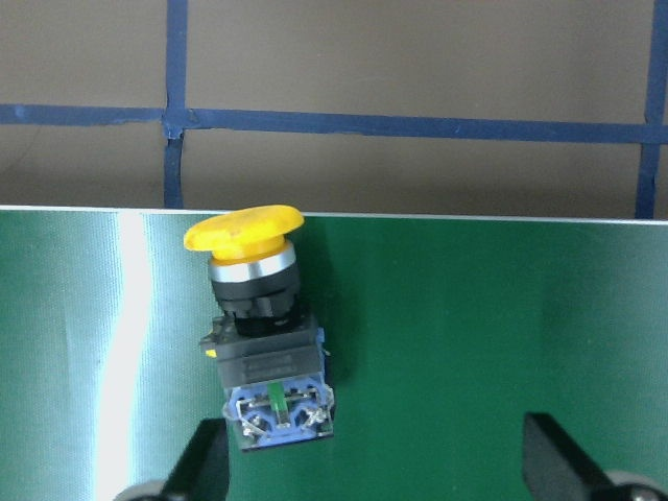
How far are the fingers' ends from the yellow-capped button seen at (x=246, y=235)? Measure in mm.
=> Distance is 74 millimeters.
